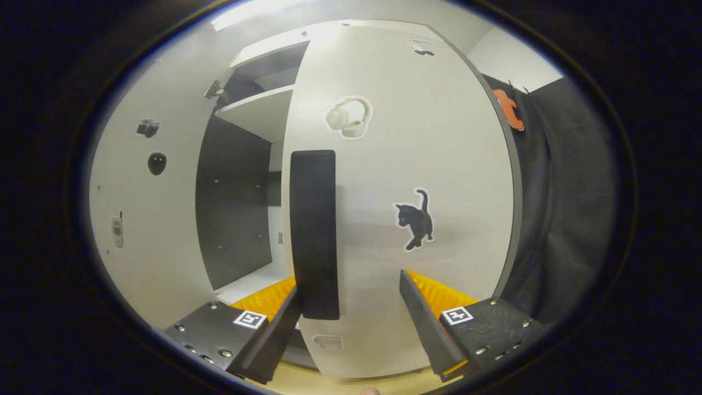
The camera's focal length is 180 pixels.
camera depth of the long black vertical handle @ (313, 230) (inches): 4.5
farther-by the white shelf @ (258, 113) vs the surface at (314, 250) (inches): 6.9
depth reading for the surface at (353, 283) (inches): 5.7
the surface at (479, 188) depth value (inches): 5.6
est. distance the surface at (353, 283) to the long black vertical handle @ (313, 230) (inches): 3.0
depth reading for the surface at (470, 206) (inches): 5.6
